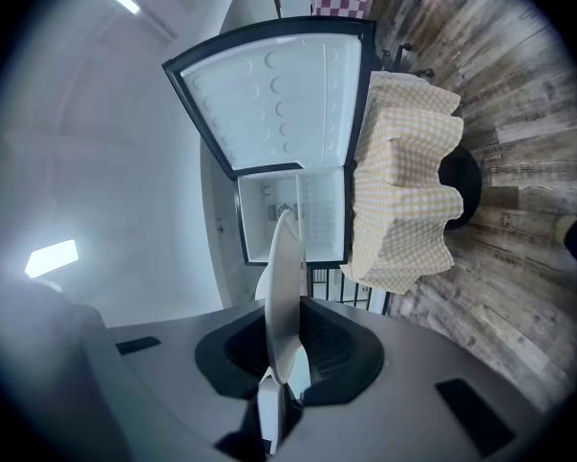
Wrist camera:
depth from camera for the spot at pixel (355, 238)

0.53 m

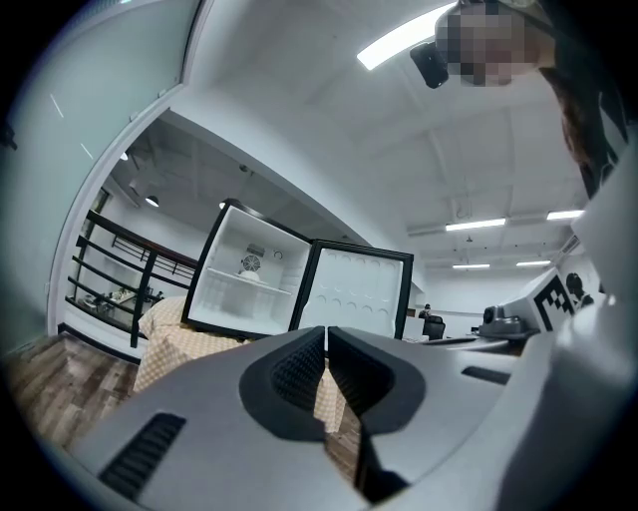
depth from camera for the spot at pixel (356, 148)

2.46 m

